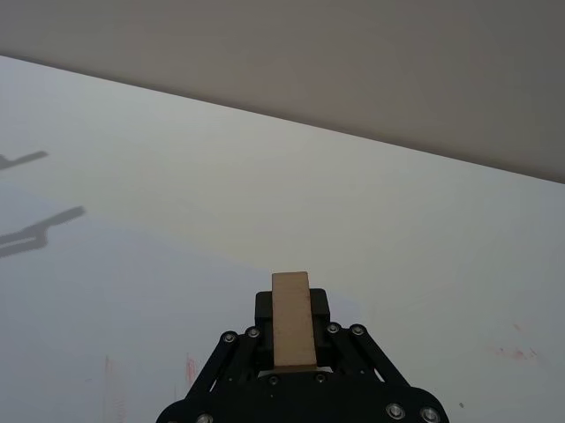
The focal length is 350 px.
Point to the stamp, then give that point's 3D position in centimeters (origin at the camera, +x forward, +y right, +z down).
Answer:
(293, 330), at (14.4, 0.5, 4.9)

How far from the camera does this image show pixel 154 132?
0.316 meters

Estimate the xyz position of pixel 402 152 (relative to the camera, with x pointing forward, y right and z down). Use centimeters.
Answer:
(31.5, 11.0, -5.5)

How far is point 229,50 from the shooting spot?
324 mm

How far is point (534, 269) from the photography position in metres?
0.229

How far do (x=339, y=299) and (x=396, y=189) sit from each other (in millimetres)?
118

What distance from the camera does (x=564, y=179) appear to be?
0.991ft

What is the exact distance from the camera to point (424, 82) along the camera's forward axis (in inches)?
11.29

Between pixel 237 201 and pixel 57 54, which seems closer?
pixel 237 201

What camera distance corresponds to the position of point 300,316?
0.484 ft

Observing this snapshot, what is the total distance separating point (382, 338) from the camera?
0.189 meters

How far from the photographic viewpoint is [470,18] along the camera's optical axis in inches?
9.77

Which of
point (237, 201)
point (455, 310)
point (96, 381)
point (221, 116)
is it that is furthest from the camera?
point (221, 116)

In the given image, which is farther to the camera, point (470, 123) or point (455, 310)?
point (470, 123)

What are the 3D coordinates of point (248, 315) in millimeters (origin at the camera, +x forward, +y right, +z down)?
(193, -18, 58)

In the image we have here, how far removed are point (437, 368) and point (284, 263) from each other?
0.102m

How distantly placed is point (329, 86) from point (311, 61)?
28 mm

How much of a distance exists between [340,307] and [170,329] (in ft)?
0.311
